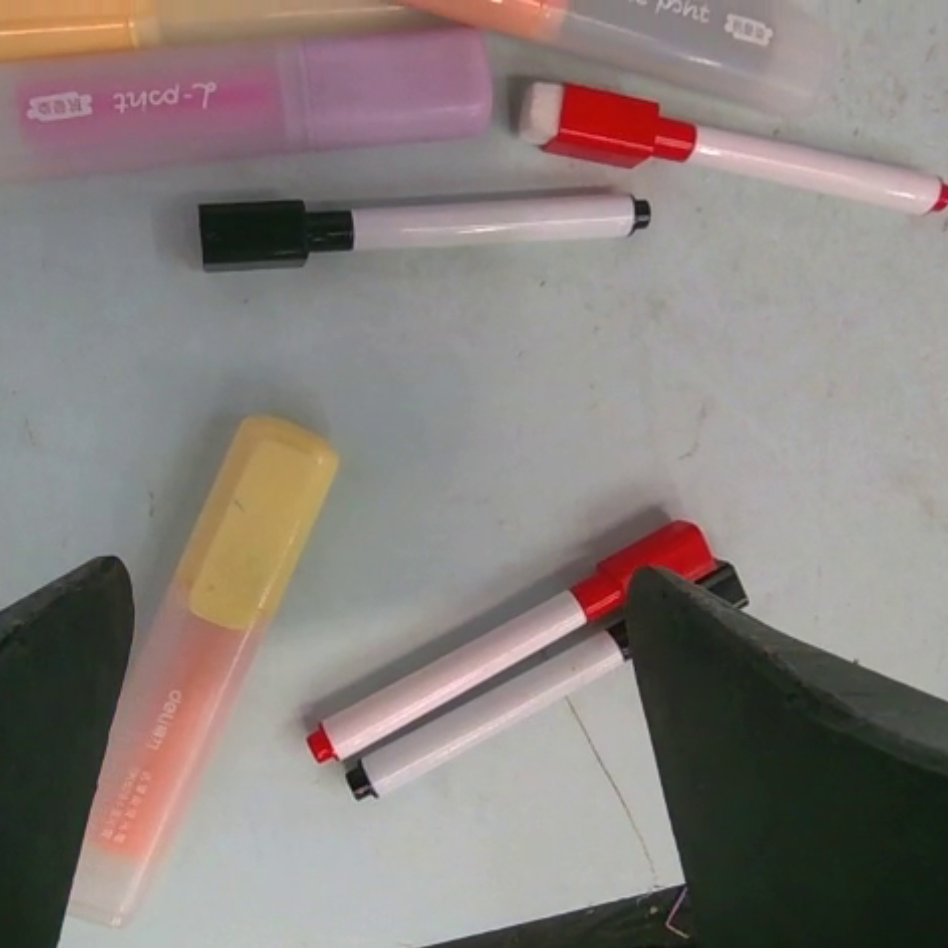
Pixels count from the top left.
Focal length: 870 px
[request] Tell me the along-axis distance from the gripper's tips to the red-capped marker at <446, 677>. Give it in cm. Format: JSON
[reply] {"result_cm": 1.2}
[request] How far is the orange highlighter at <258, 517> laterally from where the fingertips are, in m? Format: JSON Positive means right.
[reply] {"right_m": -0.025}
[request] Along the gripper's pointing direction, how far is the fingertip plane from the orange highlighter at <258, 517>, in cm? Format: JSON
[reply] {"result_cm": 3.2}
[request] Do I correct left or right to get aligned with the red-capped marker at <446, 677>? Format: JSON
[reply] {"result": "right"}
